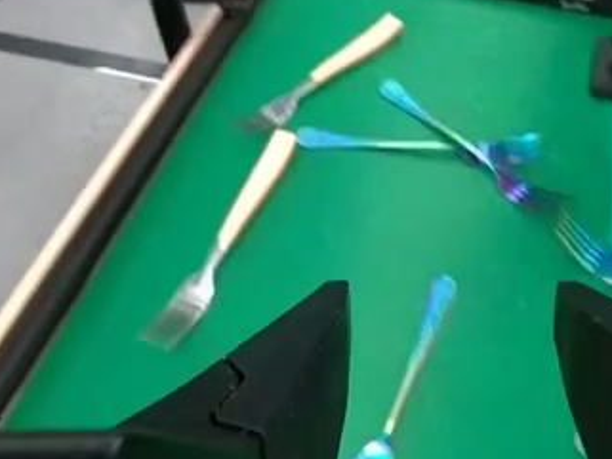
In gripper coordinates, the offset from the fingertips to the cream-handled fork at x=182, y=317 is 16.1 cm left, 16.7 cm down and 28.0 cm forward.
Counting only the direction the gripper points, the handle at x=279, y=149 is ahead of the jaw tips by 39.7 cm.
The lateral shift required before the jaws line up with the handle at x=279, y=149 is 10.9 cm left.
